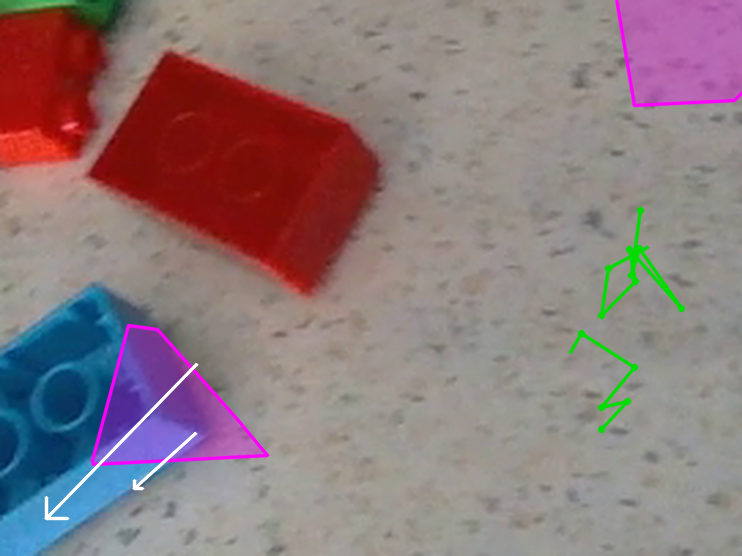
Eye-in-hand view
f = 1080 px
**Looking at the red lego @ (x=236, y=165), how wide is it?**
roughly 3.2 centimeters

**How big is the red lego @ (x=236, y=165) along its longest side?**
roughly 5.2 centimeters

